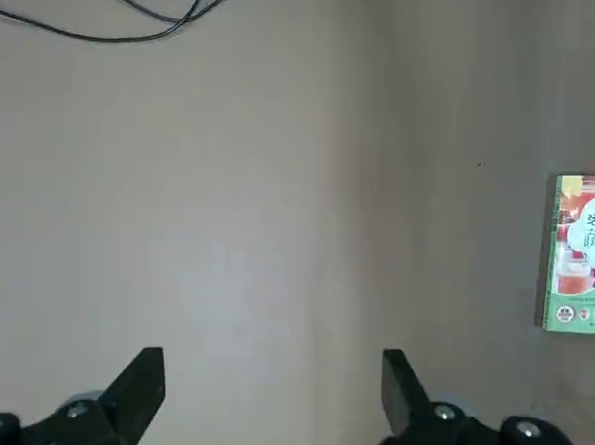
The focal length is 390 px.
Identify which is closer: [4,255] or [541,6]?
[541,6]

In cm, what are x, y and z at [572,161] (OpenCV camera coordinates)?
(41.4, -9.1, 58.0)

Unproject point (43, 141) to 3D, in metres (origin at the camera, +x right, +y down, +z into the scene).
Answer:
(-0.387, -0.123, 0.584)

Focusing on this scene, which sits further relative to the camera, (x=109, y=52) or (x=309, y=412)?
(x=309, y=412)

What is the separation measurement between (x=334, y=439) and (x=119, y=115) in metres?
0.612

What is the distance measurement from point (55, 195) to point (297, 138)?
1.255 feet

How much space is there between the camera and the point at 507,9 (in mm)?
563

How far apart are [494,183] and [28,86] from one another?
2.354 feet

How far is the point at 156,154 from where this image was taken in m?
0.585

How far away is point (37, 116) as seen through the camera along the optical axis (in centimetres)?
58.2

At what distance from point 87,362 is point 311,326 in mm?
367

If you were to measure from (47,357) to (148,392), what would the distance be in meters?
0.624

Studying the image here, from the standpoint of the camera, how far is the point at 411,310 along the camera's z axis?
1.972 feet

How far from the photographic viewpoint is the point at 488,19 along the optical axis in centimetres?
56.4

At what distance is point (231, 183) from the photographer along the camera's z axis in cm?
58.7

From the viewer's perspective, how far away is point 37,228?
0.595m

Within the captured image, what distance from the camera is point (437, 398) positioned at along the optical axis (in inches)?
24.14

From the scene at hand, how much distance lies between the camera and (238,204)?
59.0 cm

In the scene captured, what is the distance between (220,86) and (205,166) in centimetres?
12.1

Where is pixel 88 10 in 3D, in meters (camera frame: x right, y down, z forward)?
(-0.308, -0.313, 0.569)
